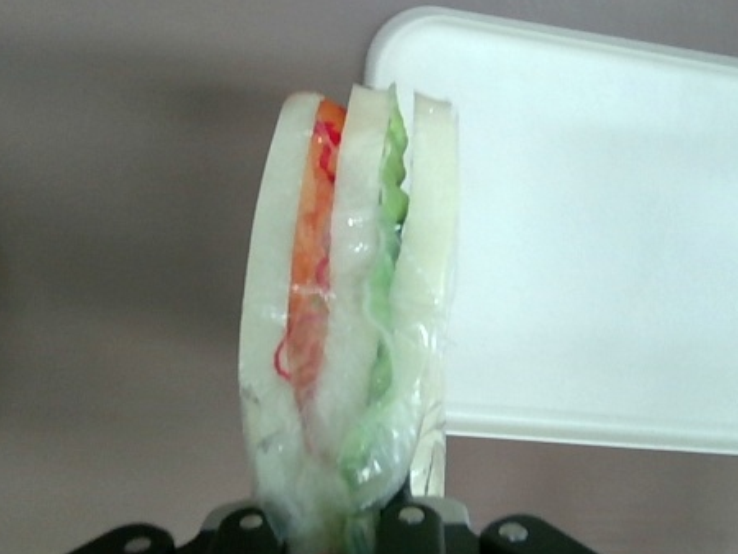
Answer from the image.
- Is the spot at column 707, row 102 more in the foreground than the spot at column 560, row 404? (Y/N)
- Y
- 300 millimeters — is the spot at column 138, row 536 closer than that to the camera? (Y/N)
- Y
- checking depth order, the spot at column 645, row 507 or the spot at column 309, row 63 nearer the camera?
- the spot at column 309, row 63
- How far into the scene is the spot at column 415, row 45, counting from the camera? No need to be exact.
- 337 millimeters
- Could you estimate how far the spot at column 586, row 153 is from the camera? No need to be exact.
- 358 millimeters
- For the log: distance between the spot at column 707, row 102 and the spot at column 645, row 507? No need to be exact.
- 296 millimeters
- Say how far the spot at column 138, row 536 is from the spot at column 586, row 153. No need to be exact.
- 316 millimeters
